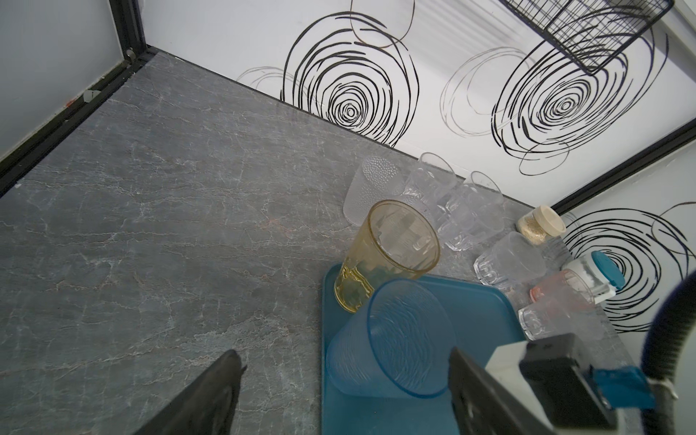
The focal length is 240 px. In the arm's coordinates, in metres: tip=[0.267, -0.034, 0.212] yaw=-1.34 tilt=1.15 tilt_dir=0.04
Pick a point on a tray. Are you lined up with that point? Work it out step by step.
Tray: at (479, 310)
Where the gripper would land if lowered vertically: (260, 397)
Offset right in the image ≈ 0.354 m
Offset up in the image ≈ 0.125 m
Image right, in the arm's axes = (cos(yaw), sin(yaw)) = (cos(-1.34), sin(-1.34)) = (0.229, -0.973)
Image up, in the arm's axes = (-sin(yaw), cos(yaw)) = (0.973, 0.229)
Move = offset right · image right + offset up · image up = 0.354 · (0.229, -0.973) + 0.125 · (0.973, 0.229) = (0.203, -0.316) m
New position = tip + move = (0.267, -0.034) + (0.203, -0.316) = (0.470, -0.350) m
Distance to move = √(0.203² + (-0.316)²) = 0.376 m
Lined up (within 0.02 m)? 0.376 ≥ 0.02, so no
